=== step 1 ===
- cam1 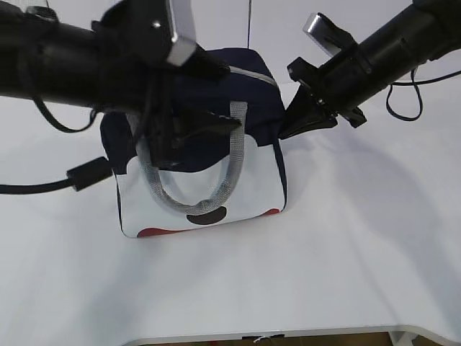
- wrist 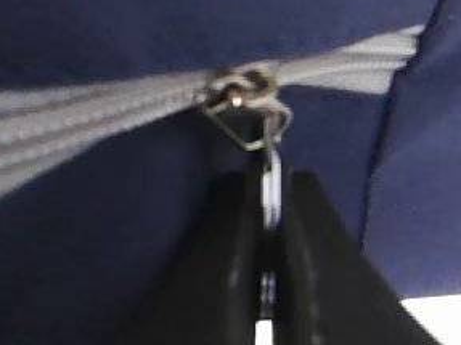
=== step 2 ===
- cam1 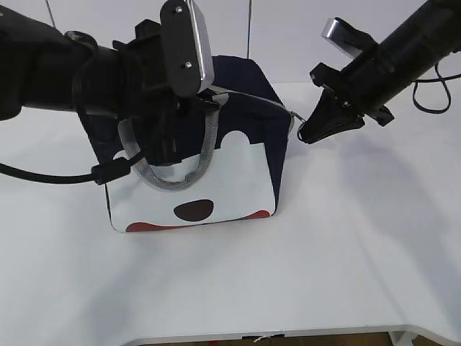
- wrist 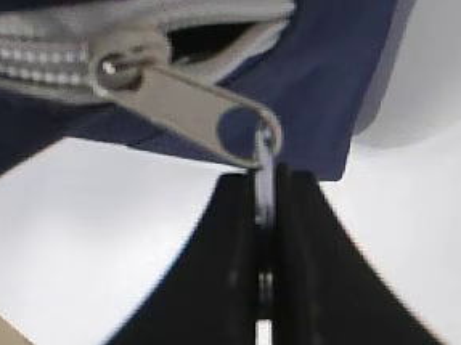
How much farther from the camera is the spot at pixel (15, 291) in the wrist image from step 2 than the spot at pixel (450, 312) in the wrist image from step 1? 12.5 centimetres
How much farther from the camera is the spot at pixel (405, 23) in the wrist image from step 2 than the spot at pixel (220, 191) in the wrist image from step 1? 12.5 centimetres
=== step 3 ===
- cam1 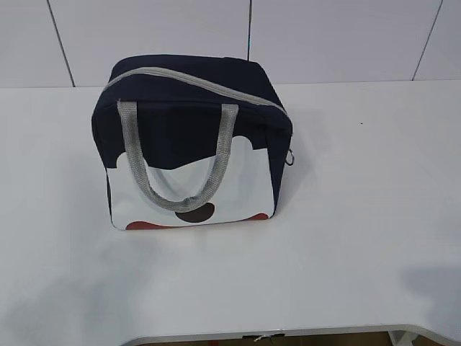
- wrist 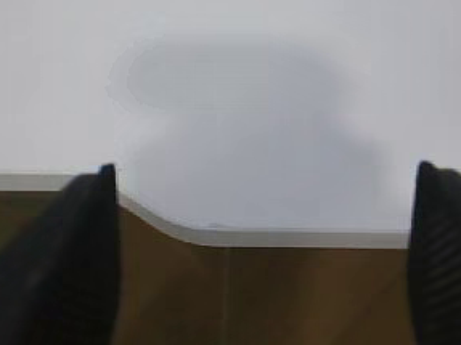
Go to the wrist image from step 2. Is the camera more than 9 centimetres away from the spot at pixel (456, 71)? yes
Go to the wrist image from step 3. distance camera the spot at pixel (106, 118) roughly 35.9 centimetres
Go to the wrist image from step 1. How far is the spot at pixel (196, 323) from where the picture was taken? roughly 8.1 centimetres
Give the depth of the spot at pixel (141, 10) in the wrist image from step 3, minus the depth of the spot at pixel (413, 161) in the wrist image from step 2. 14.0 centimetres
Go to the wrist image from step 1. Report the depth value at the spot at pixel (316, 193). roughly 10.9 centimetres
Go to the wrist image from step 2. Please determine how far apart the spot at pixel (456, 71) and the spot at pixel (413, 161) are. roughly 3.3 centimetres
